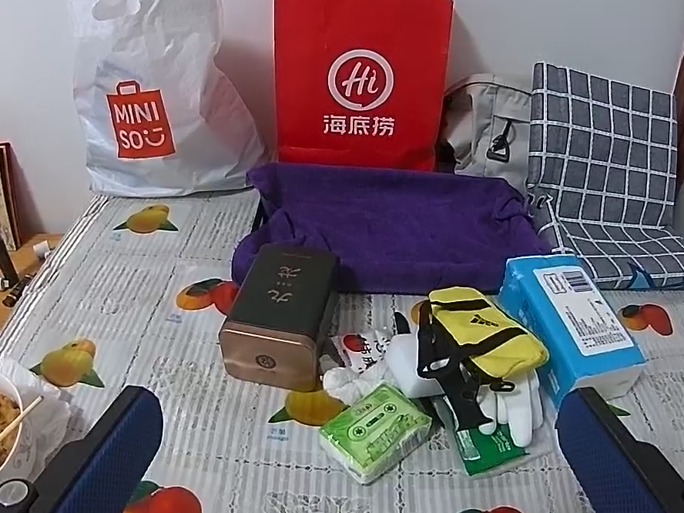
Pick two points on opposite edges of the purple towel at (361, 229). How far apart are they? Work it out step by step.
True size ≈ 33.7 cm
Opposite edges: (263, 223), (541, 242)
Size in the image = √((541 - 263)² + (242 - 223)²) = 279 px
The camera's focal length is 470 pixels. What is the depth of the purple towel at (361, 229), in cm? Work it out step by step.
Distance from the camera = focal length · true size / size in the image = 470 · 33.7 / 279 = 56.8 cm
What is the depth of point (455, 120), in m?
0.676
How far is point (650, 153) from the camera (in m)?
0.606
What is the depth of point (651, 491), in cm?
6.6
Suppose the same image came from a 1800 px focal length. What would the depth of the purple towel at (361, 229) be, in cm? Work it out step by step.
Distance from the camera = focal length · true size / size in the image = 1800 · 33.7 / 279 = 217.4 cm
